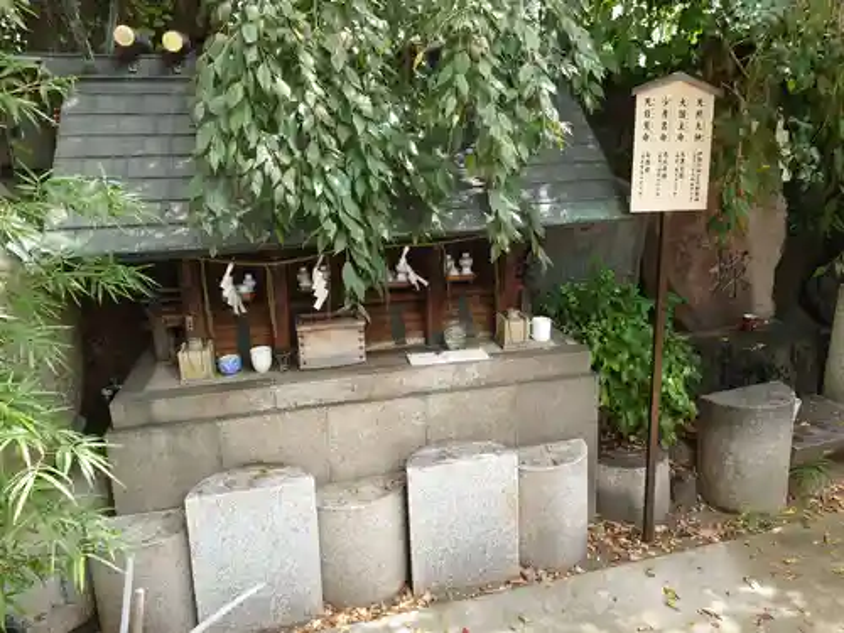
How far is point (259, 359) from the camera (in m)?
4.27
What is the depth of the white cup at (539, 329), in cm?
479.3
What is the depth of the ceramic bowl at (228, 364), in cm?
425.0
